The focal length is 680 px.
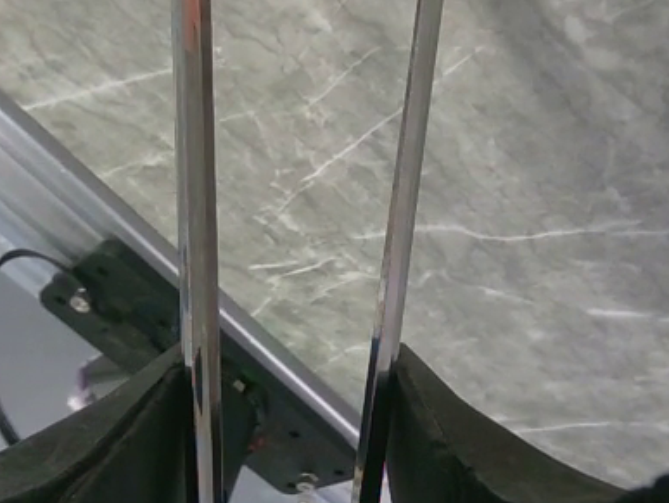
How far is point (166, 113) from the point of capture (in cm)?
27.0

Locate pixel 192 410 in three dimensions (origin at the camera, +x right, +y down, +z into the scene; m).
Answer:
(-0.027, 0.031, 0.130)

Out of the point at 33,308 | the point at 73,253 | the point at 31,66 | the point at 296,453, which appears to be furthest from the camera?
the point at 296,453

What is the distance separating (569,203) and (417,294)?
79 mm

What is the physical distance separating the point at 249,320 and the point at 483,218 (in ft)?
0.434

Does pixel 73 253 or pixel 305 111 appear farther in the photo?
pixel 73 253

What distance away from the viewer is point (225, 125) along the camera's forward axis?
0.267 m

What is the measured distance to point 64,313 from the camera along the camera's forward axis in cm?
35.9

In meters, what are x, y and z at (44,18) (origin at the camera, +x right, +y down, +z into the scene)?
(-0.109, -0.088, 0.253)

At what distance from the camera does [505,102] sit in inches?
9.35

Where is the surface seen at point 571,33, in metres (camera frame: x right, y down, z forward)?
(0.075, -0.069, 0.218)

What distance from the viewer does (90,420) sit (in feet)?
0.313

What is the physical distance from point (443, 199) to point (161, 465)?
0.610 feet

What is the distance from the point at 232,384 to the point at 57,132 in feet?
0.487

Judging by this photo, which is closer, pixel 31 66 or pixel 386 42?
pixel 386 42

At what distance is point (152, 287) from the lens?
0.332 m

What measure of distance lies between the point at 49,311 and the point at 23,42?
0.154 meters

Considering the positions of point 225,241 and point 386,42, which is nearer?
point 386,42

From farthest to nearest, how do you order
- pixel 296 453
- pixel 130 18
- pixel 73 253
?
pixel 296 453 > pixel 73 253 > pixel 130 18

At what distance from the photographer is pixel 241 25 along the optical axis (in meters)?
0.239

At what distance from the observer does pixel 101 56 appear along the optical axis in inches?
10.19

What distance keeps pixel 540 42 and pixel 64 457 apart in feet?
0.640

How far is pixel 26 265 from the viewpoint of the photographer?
13.63 inches
